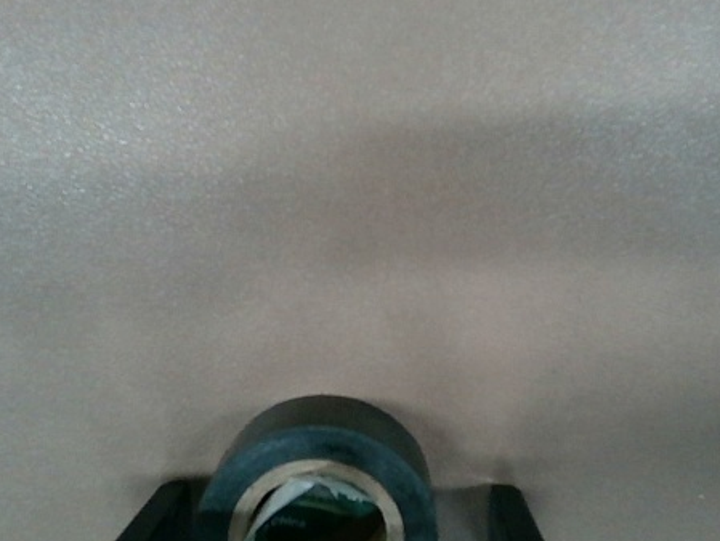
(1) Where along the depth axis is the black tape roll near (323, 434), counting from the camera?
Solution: 12.3 centimetres
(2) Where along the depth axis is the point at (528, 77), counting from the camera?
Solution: 12.5 centimetres
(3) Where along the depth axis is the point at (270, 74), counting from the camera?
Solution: 12.8 centimetres
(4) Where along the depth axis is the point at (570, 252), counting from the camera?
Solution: 13.1 centimetres
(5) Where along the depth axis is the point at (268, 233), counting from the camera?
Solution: 13.4 centimetres
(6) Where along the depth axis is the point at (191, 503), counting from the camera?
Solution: 14.6 centimetres
